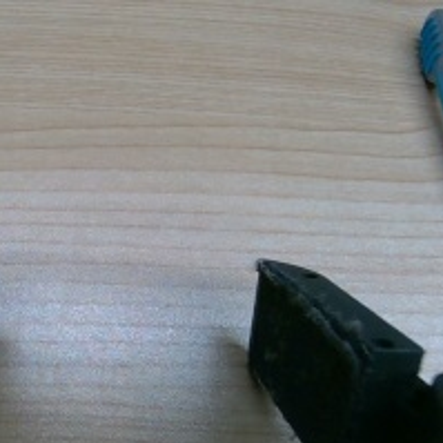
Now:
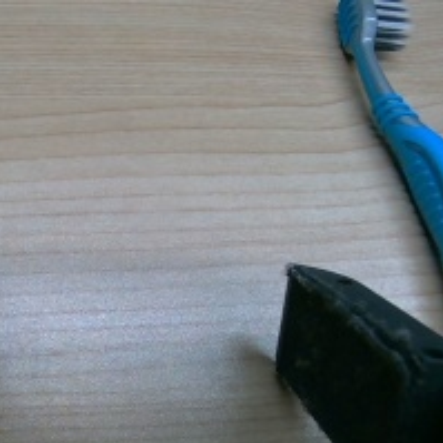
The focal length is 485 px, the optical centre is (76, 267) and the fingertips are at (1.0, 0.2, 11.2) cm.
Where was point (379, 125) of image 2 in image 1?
out of view
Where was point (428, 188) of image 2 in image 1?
out of view
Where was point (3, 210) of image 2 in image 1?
[75, 218]
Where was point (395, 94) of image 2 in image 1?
out of view
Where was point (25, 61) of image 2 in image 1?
[101, 72]
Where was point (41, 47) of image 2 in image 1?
[116, 59]
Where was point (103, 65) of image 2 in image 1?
[177, 80]
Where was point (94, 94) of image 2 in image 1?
[168, 108]
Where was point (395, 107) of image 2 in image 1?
out of view
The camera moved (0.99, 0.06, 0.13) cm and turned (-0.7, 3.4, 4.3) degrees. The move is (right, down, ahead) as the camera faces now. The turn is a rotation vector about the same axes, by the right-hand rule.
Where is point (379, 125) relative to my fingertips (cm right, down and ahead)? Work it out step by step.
Same point in image 1: out of view, so can't triangulate
Estimated depth ≈ 13.6 cm
Right of the camera = (x - centre x) × depth / focal length = (379 - 76) × 13.6 / 485 = 8.5 cm
Down from the camera = (y - centre y) × depth / focal length = (125 - 267) × 13.6 / 485 = -4.0 cm
From the fingertips = (right, down, depth) - fingertips = (8.5, -4.0, 13.6) - (1.0, 0.2, 11.2) = (7.5, -4.2, 2.4) cm
Between the fingers? no
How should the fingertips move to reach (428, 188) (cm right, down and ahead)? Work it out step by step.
Same point in image 1: out of view, so can't triangulate
Estimated depth ≈ 12.1 cm
Right of the camera = (x - centre x) × depth / focal length = (428 - 76) × 12.1 / 485 = 8.8 cm
Down from the camera = (y - centre y) × depth / focal length = (188 - 267) × 12.1 / 485 = -2.0 cm
From the fingertips = (right, down, depth) - fingertips = (8.8, -2.0, 12.1) - (1.0, 0.2, 11.2) = (7.8, -2.2, 0.9) cm
Between the fingers? no
